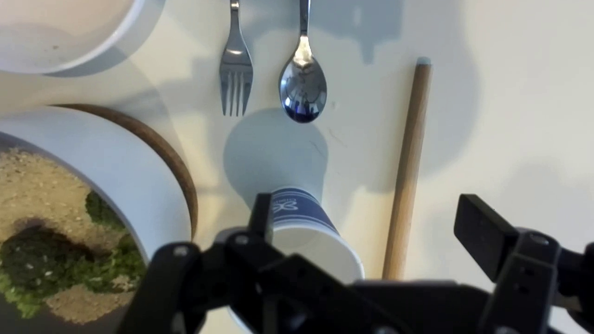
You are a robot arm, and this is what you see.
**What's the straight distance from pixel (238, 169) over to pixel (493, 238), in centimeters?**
22 cm

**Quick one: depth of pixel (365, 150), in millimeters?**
309 mm

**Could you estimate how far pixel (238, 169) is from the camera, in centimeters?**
31 cm

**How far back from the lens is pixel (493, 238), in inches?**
5 in

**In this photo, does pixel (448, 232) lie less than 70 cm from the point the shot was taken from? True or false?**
true

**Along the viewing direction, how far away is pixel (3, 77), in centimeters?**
28 cm

